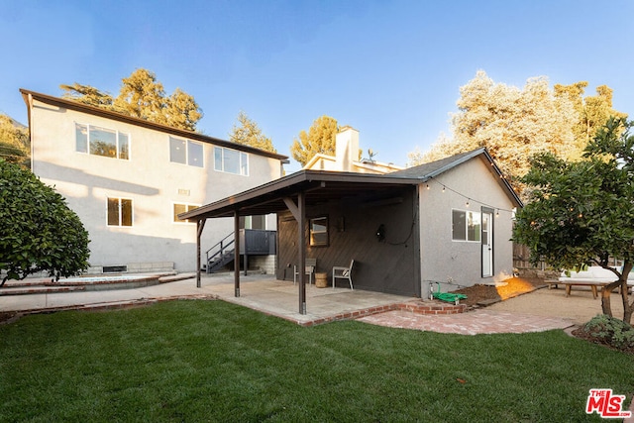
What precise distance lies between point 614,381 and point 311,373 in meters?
2.89

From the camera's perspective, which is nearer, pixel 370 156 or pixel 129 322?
pixel 129 322

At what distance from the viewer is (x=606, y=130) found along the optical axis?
450 cm

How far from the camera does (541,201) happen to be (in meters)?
4.49

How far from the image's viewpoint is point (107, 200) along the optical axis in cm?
1130

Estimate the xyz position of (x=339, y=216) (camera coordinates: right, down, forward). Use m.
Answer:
(0.64, 0.14, 9.12)

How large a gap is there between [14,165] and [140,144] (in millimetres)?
7901

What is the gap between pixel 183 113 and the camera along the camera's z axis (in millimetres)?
23375

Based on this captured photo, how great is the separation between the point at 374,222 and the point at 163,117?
66.1ft

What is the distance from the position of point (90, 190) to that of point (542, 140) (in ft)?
61.6

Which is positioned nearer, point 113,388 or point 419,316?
point 113,388

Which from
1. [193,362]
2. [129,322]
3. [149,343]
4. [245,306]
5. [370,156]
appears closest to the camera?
[193,362]

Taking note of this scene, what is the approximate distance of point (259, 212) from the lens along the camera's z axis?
10.2 m

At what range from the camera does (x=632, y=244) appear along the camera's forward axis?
4.00 metres

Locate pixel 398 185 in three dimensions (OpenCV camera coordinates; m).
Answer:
(1.80, -0.57, 7.01)

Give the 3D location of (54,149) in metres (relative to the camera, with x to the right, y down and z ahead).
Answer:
(-8.52, -2.03, 10.34)

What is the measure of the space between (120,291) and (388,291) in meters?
7.07

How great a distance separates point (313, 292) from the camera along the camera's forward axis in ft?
26.2

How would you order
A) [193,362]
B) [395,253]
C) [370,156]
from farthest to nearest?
[370,156] → [395,253] → [193,362]

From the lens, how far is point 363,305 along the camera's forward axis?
20.4 feet

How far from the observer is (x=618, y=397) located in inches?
107

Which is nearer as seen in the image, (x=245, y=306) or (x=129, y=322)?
(x=129, y=322)

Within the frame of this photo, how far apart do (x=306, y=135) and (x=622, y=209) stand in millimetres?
26131
